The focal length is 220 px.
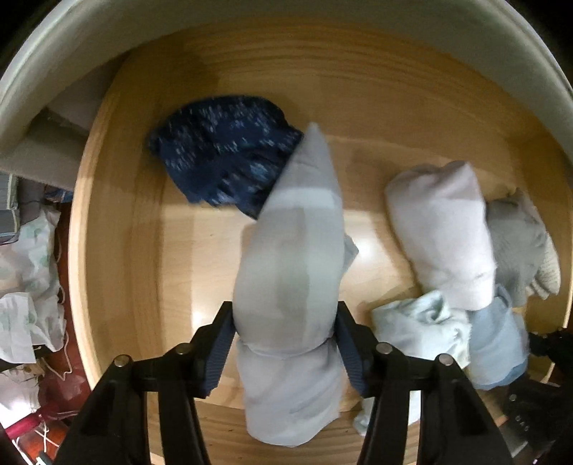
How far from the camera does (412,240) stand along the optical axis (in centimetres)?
11.3

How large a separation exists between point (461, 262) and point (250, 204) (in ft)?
0.389

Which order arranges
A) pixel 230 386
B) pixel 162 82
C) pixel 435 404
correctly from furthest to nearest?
pixel 230 386, pixel 162 82, pixel 435 404

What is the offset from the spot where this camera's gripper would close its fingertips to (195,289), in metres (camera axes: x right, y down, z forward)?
(-0.059, -0.006, 0.008)

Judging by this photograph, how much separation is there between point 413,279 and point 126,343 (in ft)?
0.629

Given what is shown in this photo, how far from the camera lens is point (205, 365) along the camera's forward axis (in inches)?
2.66

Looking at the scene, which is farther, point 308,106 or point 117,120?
point 308,106

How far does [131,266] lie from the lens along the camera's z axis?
0.108 meters

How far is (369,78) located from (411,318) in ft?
0.604

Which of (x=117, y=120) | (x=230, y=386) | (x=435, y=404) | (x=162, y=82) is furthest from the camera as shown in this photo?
(x=230, y=386)

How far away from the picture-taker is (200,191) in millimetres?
116

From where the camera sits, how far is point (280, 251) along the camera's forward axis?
0.094 metres

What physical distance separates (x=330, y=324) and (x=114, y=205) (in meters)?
0.127

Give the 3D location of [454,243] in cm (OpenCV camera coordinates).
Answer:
(8.7, -0.2, 8.7)

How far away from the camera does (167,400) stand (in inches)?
1.84

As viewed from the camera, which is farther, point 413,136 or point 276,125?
point 413,136

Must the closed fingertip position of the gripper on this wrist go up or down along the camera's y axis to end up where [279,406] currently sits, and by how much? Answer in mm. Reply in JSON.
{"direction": "down", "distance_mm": 48}

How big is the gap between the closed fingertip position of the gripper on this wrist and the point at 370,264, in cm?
6.2

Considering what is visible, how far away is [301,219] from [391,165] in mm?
94

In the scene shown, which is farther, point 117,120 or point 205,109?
point 205,109

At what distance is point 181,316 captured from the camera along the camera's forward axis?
139 mm

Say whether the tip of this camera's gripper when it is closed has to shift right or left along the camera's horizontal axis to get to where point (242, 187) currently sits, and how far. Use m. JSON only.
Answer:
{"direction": "left", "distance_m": 0.021}

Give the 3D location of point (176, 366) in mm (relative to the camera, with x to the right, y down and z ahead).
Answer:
(-38, 43, 64)

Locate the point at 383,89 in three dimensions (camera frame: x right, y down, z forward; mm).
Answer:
(85, -134, 137)

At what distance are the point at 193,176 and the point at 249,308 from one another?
78 millimetres

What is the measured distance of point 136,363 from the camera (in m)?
0.064

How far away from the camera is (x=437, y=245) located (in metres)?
0.096
